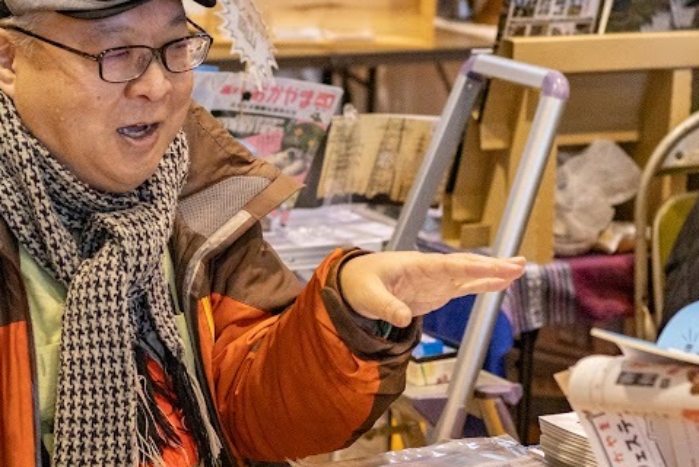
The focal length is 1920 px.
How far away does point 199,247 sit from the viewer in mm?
2422

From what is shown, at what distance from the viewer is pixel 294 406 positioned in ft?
7.64

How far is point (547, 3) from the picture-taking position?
12.7ft

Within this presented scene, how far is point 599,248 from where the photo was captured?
13.2ft

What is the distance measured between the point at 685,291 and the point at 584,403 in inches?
66.3

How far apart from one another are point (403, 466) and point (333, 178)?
145 cm

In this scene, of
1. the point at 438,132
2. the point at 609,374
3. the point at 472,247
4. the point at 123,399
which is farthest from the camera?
the point at 472,247

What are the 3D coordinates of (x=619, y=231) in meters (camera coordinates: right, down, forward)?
(0.57, 0.00, 4.02)

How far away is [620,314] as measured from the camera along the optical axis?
3933mm

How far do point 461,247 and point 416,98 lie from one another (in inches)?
89.5

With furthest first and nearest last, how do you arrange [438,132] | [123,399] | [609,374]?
[438,132], [123,399], [609,374]

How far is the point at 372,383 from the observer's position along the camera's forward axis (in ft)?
7.46

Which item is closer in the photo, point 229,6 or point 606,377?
point 606,377

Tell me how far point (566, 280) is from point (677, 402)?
2.30 meters

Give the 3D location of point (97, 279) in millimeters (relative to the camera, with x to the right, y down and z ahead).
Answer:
(-285, 52, 2191)

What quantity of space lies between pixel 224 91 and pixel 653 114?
1.11 m

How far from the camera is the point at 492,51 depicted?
153 inches

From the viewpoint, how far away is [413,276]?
219 centimetres

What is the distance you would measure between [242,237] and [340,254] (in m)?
0.24

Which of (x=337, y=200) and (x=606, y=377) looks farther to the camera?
(x=337, y=200)

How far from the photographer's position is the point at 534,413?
402 cm

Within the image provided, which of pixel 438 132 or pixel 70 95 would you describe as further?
pixel 438 132

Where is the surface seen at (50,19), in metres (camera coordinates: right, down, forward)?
(-0.34, -0.24, 2.21)
